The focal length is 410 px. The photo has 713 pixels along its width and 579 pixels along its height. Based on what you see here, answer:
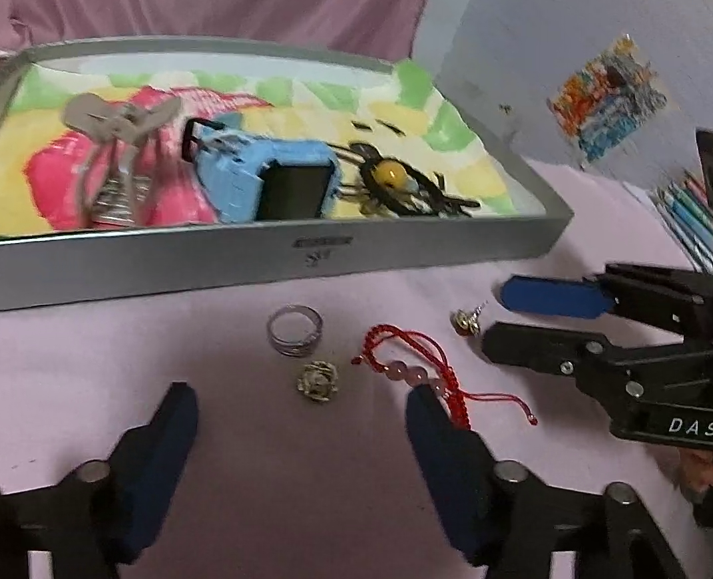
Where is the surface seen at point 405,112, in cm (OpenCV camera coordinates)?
(4.8, -15.9, 34.5)

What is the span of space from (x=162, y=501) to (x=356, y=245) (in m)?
0.12

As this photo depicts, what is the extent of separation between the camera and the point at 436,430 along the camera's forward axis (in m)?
0.10

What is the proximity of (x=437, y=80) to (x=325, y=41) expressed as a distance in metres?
0.53

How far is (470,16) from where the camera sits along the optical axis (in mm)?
1247

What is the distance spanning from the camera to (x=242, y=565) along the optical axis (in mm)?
93

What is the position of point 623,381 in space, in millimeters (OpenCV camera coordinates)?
(96, 32, 120)

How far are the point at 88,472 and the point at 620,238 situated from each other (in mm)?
449

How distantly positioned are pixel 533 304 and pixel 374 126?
0.19 m

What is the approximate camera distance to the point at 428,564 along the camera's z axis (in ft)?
0.36

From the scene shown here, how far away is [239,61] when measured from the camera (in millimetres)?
304

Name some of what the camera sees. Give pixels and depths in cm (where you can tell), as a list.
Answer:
- silver ring [295,330]
- yellow bead [392,177]: 20.8 cm
- gold earring [467,320]: 18.3 cm
- blue watch [262,177]: 14.7 cm
- red bead bracelet [415,363]
- grey tray [242,260]: 14.3 cm

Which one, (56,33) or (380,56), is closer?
(56,33)

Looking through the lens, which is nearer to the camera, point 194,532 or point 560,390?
point 194,532

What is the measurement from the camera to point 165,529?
0.302 ft

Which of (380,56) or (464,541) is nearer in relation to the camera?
(464,541)

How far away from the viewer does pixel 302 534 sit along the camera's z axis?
10.5 cm

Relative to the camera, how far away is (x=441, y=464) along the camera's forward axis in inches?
3.55
